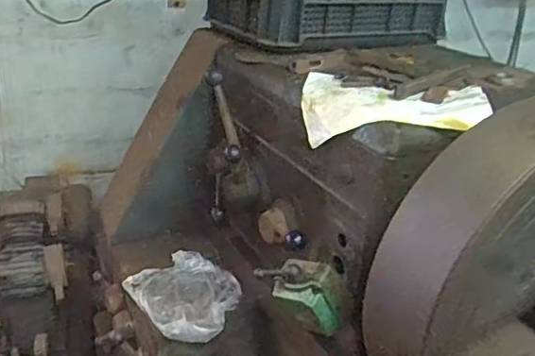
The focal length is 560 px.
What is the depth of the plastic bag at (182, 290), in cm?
114.6
